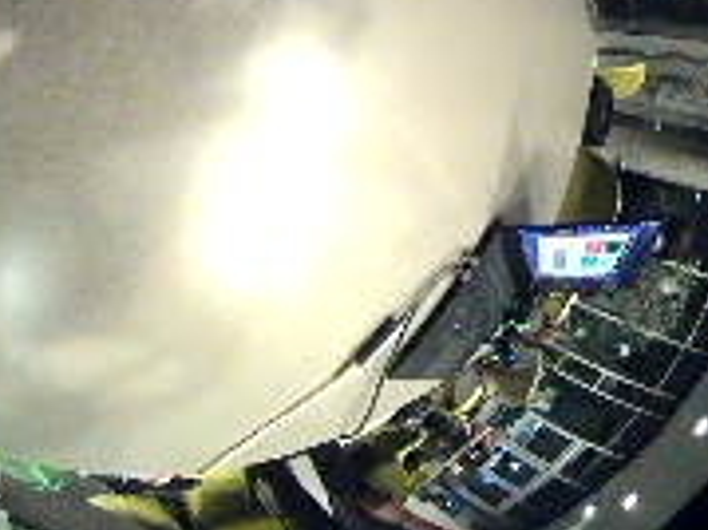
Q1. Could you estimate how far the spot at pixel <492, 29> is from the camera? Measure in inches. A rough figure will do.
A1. It's about 9 in away.

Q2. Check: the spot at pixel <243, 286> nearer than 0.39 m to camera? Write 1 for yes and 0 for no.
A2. 1

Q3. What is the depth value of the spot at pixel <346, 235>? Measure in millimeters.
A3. Its depth is about 232 mm.

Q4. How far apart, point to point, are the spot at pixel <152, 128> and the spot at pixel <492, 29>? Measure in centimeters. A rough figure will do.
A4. approx 32 cm

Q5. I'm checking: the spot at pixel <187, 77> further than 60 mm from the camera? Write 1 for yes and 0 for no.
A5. 1

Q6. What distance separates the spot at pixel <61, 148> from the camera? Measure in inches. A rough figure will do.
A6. Maybe 3 in.

